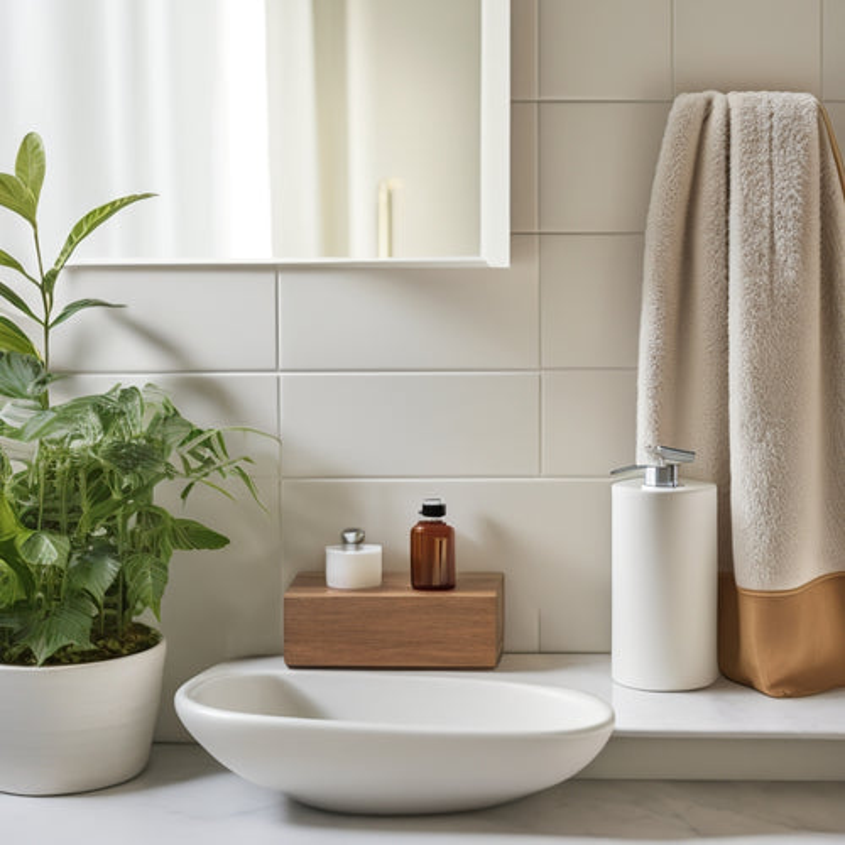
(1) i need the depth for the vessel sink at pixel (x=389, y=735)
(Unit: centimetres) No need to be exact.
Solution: 125cm
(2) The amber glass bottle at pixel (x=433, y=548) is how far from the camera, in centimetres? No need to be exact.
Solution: 143cm
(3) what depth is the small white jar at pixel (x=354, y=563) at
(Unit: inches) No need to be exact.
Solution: 56in
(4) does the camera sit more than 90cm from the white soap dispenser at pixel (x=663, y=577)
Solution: yes
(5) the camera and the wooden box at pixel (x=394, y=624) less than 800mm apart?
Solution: no
